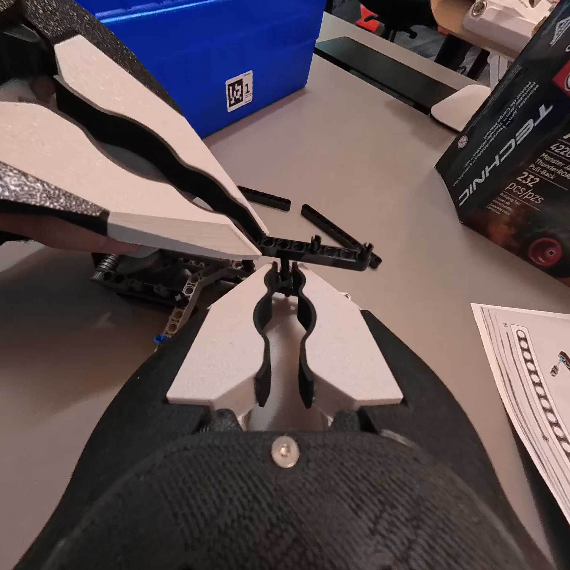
Find the depth of pixel <514, 394>.

16cm.

If you measured from the camera, would pixel <313, 162> or pixel <309, 418> be closer?

Pixel <309, 418> is the nearer one.

Is pixel <340, 341> in front of pixel <326, 29>, as seen from the camera? Answer yes or no.

yes

What is the depth value of pixel <288, 301>?

I'd say 18cm.

